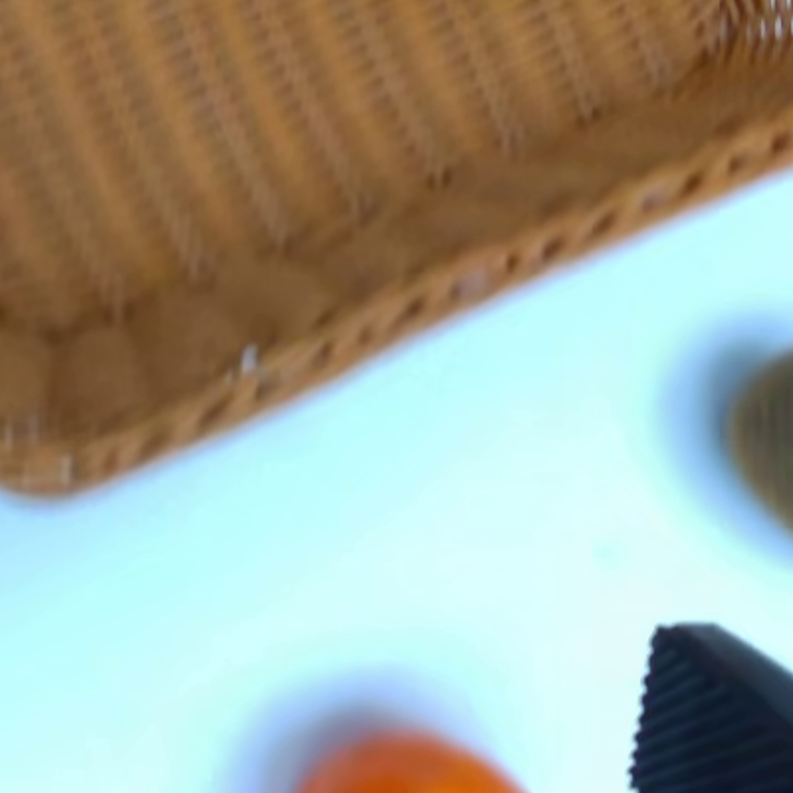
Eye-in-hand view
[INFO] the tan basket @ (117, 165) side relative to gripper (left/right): left
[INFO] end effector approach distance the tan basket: 20.7 centimeters
